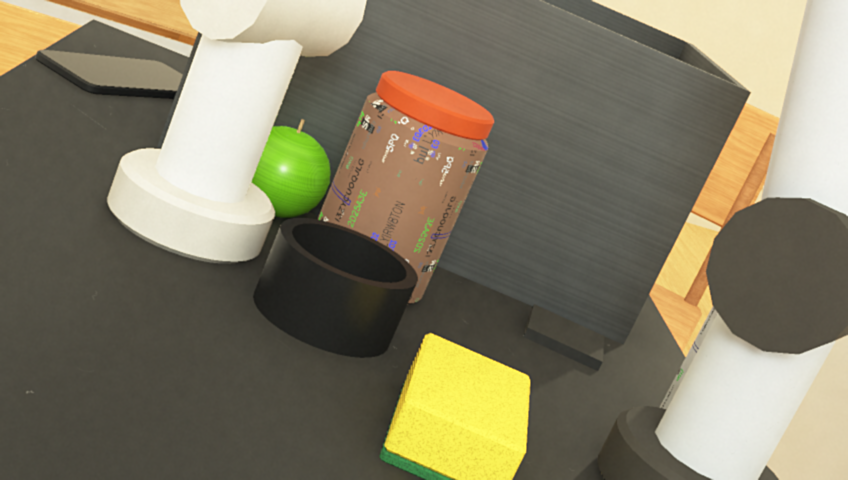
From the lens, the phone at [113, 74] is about 104 cm away.
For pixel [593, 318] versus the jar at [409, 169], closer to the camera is the jar at [409, 169].
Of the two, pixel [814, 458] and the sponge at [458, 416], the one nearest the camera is the sponge at [458, 416].
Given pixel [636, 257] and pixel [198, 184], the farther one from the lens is pixel [636, 257].
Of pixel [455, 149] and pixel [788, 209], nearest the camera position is pixel [788, 209].
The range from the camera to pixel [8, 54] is 232 cm.
